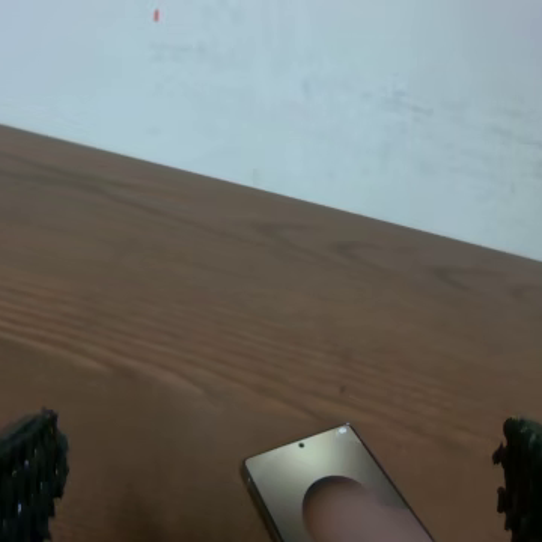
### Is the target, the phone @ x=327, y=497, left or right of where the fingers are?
right

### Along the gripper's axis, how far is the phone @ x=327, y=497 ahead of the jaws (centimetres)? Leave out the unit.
11.3

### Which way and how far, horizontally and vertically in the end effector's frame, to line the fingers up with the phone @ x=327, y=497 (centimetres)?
1.9 right, 15.5 down

